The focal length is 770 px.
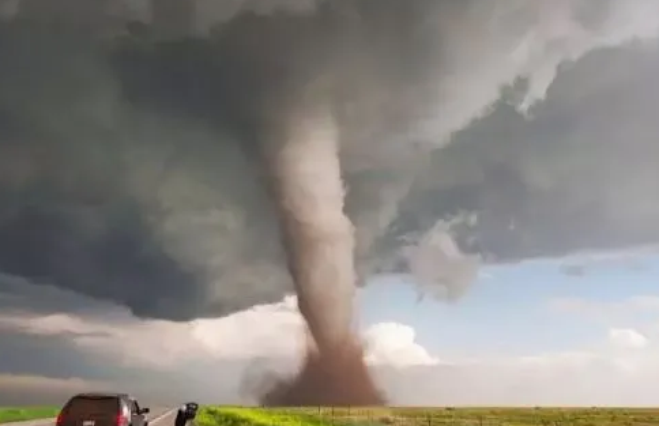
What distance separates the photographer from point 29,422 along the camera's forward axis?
55.2m

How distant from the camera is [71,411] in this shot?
79.6 ft

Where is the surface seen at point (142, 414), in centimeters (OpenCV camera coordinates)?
(-724, 781, 2936)

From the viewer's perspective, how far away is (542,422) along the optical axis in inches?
2650

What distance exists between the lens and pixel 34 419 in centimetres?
6370

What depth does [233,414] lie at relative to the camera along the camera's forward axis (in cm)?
7485

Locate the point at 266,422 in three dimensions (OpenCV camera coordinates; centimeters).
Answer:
(-359, 1191, 4311)

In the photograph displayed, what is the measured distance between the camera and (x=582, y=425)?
65180mm

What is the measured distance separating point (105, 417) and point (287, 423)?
14.1m

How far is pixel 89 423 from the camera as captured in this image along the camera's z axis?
24.0m

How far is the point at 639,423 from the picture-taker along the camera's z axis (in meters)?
69.1

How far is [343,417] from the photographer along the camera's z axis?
2965 inches

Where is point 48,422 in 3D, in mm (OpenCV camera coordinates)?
(-20288, 15161, 54686)

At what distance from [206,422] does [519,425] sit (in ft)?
82.6
